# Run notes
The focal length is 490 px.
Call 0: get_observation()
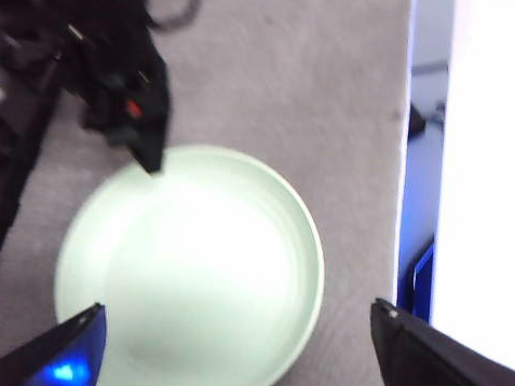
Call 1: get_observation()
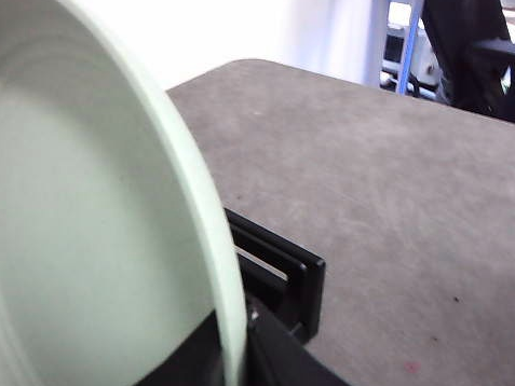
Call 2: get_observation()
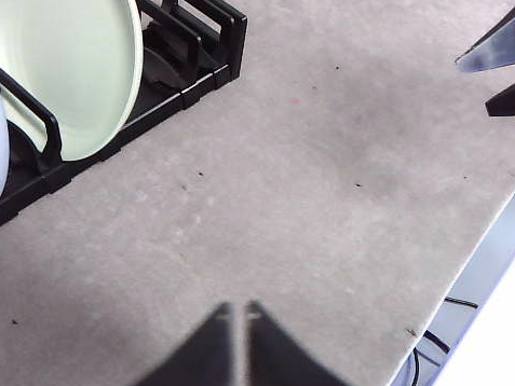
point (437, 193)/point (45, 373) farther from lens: point (437, 193)
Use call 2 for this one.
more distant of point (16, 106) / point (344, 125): point (344, 125)
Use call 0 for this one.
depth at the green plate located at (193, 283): 368 millimeters
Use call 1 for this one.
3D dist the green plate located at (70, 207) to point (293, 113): 590 millimeters
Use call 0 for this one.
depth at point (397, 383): 114 millimeters
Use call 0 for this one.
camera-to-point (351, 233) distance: 369 millimeters
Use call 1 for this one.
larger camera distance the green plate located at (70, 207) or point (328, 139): point (328, 139)
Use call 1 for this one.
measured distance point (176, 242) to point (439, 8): 1338 millimeters
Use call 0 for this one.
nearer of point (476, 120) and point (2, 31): point (2, 31)
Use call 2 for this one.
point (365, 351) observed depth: 409 millimeters
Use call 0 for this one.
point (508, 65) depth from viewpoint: 401 millimeters
